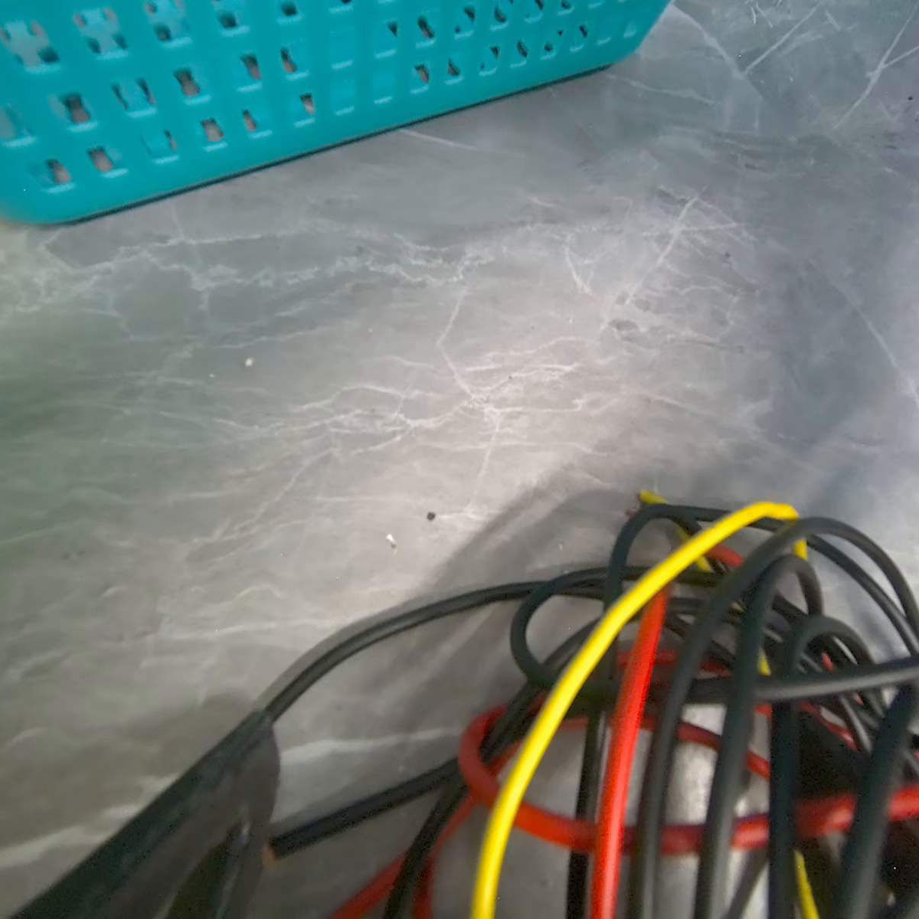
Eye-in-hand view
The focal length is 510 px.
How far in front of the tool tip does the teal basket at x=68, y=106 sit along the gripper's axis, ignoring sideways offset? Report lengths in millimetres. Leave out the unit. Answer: 51
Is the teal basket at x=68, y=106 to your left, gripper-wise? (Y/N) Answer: Y
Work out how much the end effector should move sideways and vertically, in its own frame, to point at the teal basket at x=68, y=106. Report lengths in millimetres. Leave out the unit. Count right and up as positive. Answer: (-87, 99)
